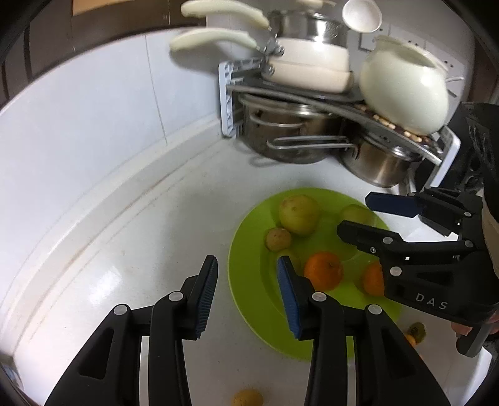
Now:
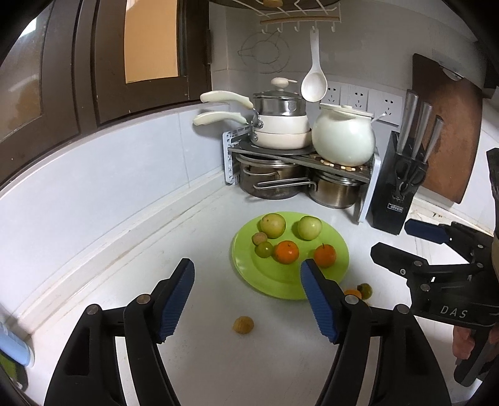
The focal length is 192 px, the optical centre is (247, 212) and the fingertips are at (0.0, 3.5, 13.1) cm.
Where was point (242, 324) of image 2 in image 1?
[246, 402]
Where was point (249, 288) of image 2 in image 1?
[255, 335]
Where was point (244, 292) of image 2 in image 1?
[249, 342]
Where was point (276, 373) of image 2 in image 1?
out of view
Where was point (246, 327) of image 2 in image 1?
[251, 404]
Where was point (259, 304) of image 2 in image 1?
[273, 365]
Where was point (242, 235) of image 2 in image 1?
[246, 230]
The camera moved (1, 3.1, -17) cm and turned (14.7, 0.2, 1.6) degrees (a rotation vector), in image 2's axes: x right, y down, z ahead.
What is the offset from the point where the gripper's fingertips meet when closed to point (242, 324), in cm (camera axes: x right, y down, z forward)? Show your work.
Same point in image 1: (246, 402)
Lens distortion: too large to triangulate
Depth ~ 22.5 cm
Right of the camera ~ -0.7 cm
Down from the camera ~ 14.9 cm
From the fingertips = (right, down, depth) - fingertips = (-0.7, 14.9, 22.5) - (0.0, 3.5, 13.1) = (-0.7, 11.4, 9.4) cm
Between the fingers? no
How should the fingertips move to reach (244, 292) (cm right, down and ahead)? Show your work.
Same point in image 1: (249, 342)
Lens distortion: too large to triangulate
Depth ~ 29.1 cm
Right of the camera ~ -0.5 cm
Down from the camera ~ 12.9 cm
From the fingertips = (right, down, depth) - fingertips = (-0.5, 12.9, 29.1) - (0.0, 3.5, 13.1) = (-0.5, 9.4, 16.0) cm
Between the fingers? no
